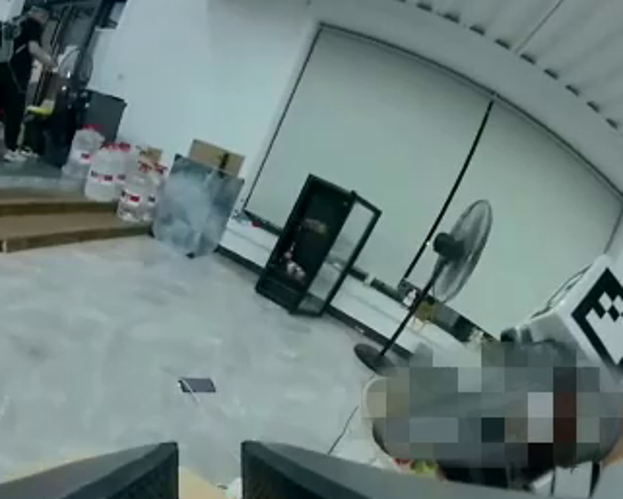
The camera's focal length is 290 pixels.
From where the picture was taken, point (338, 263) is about 2.75 m away.
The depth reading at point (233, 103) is 2.95 m.
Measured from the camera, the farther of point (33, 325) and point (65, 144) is point (65, 144).
